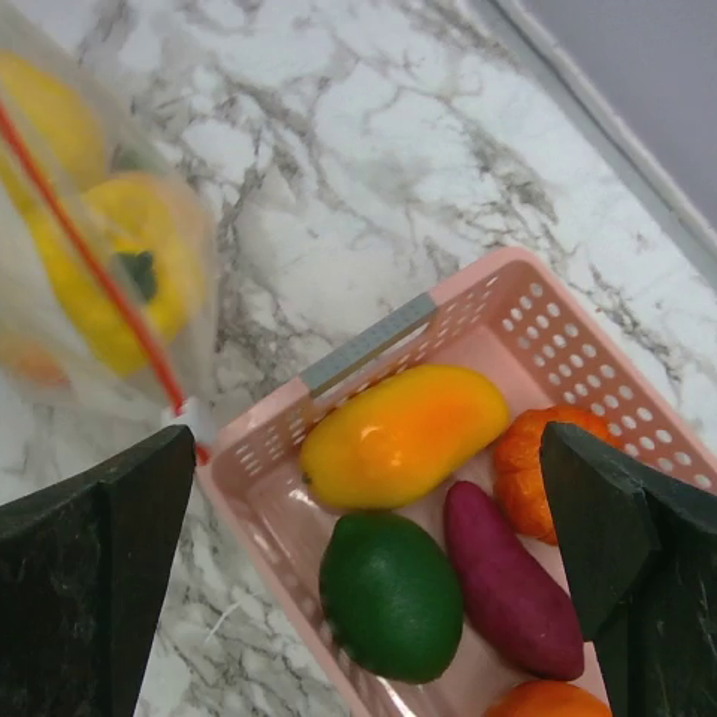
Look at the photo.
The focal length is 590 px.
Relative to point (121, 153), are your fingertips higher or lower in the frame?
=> lower
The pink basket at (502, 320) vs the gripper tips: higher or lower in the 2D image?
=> higher
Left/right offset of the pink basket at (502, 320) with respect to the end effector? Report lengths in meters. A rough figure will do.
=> right: 0.08 m
